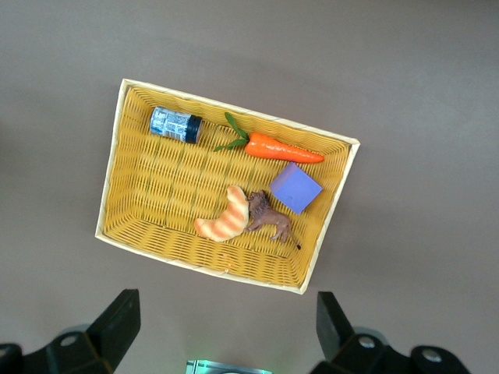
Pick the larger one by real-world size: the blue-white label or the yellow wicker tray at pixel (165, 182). yellow wicker tray
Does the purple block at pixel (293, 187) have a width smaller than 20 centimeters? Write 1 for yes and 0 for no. 1
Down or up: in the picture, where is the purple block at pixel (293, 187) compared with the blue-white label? down
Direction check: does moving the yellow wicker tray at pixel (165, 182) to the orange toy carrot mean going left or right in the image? right
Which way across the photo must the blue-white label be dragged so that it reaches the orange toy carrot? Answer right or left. right
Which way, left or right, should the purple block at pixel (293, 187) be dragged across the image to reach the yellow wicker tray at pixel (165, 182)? left
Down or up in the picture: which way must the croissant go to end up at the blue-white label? up
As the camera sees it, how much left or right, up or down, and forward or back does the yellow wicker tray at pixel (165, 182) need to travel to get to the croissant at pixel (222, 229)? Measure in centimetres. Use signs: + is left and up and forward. (-10.7, -8.5, -1.3)
